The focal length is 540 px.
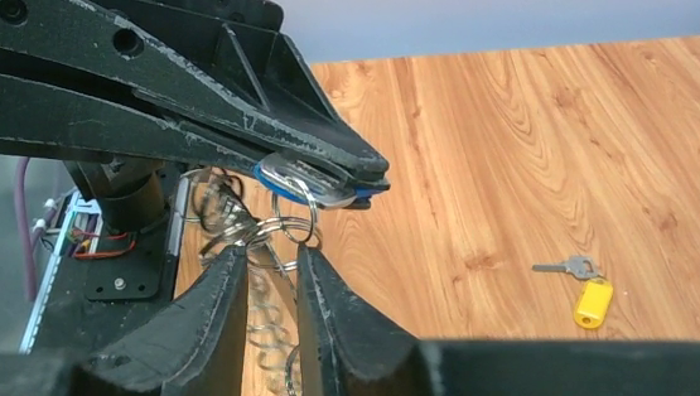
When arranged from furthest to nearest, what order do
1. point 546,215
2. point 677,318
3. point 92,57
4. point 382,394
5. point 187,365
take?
point 546,215 > point 677,318 > point 92,57 > point 187,365 > point 382,394

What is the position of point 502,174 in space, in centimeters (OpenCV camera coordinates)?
(15.5, -2.4, 58.8)

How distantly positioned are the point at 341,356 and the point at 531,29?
771mm

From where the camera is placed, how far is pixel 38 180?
57.2 cm

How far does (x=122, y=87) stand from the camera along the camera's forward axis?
156 millimetres

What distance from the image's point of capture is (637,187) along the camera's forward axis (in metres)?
0.577

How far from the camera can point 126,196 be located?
46.8 cm

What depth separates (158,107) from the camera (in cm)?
15.9

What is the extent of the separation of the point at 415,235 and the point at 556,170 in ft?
0.566

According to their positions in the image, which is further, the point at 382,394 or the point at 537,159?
the point at 537,159

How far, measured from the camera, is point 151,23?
170 mm

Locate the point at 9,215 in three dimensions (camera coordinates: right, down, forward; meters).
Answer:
(-0.369, 0.019, 0.541)

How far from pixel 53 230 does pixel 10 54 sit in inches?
17.34

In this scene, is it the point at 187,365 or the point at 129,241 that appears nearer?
the point at 187,365

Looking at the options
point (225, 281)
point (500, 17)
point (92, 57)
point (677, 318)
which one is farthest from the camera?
point (500, 17)

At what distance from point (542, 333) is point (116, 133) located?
408mm

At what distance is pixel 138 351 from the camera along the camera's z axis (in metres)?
0.076

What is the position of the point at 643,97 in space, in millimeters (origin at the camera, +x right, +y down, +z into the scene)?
(332, -115, 668)

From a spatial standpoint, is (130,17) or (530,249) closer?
(130,17)

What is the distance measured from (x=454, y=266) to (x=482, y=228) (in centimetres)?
5.4

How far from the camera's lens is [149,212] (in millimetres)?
504

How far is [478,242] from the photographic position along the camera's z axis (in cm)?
53.1

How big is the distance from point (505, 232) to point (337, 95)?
0.864 ft
